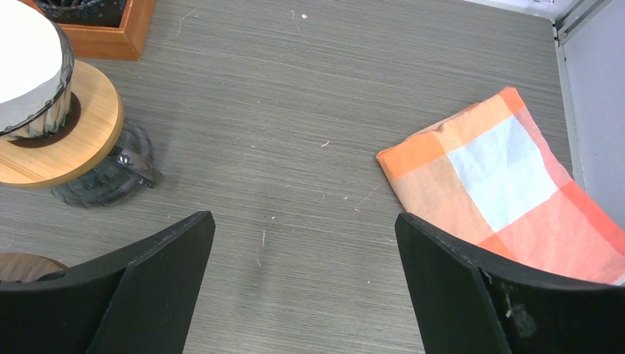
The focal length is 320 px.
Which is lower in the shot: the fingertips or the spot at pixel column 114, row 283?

In the shot, the spot at pixel column 114, row 283 appears lower than the fingertips.

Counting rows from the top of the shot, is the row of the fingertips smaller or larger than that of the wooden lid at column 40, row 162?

The row number is larger for the fingertips.

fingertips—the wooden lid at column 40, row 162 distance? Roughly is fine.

Close to 23 centimetres.

